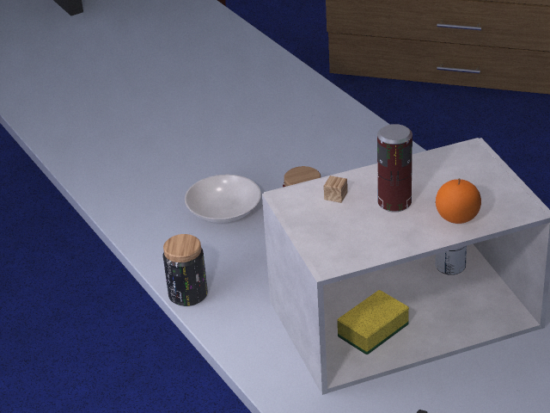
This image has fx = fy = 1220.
The camera sees the bowl seen at column 223, row 198 at a depth of 2.35 metres.
The estimated distance from the spot at pixel column 36, row 188 to the bowl seen at column 223, row 198 is 1.28 metres.
The cube seen at column 335, row 189 appears at a camera distance of 1.92 metres.
The straight-line distance between the jar seen at column 185, row 270 and the can seen at column 394, row 167 is 0.42 metres.
